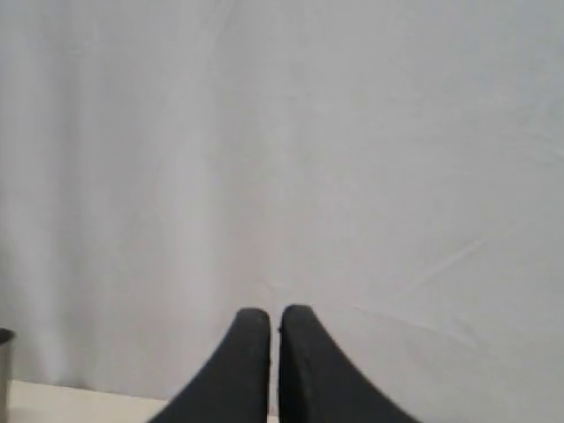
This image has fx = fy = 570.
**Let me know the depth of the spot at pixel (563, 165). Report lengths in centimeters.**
approx. 68.6cm

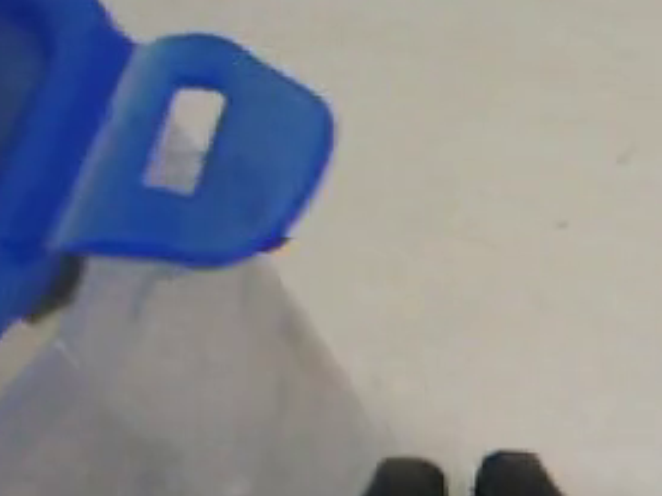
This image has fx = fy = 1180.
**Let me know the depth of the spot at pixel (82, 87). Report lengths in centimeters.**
approx. 15.8cm

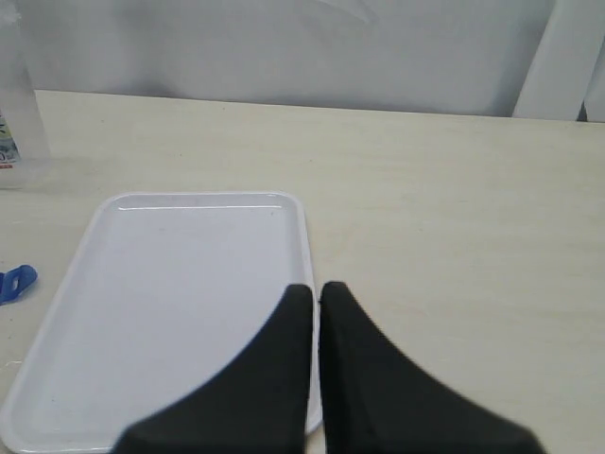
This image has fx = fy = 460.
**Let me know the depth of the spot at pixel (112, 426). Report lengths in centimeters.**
approx. 28.1cm

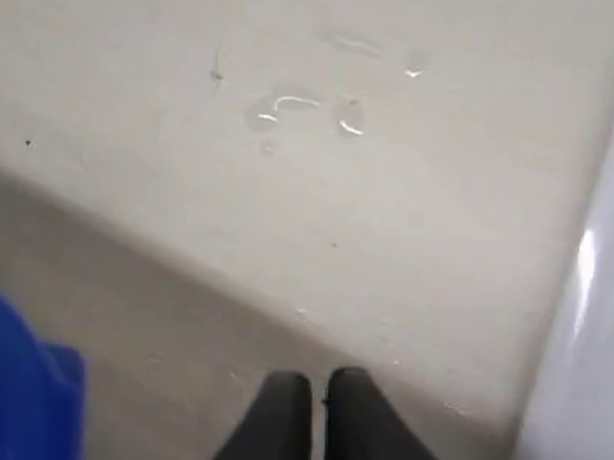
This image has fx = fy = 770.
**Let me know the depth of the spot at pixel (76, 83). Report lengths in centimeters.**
approx. 24.9cm

